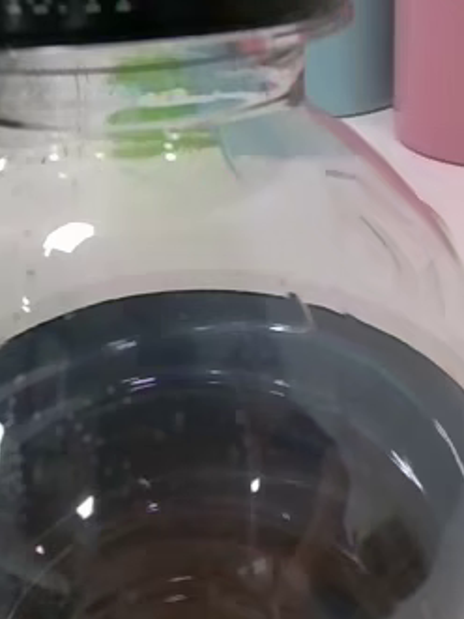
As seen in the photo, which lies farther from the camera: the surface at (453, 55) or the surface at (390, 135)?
surface at (390, 135)
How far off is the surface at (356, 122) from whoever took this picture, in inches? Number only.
20.8
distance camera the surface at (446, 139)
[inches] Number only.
17.6
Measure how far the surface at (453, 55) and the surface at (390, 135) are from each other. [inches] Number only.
3.5
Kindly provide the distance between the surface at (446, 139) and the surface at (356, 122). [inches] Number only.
3.8
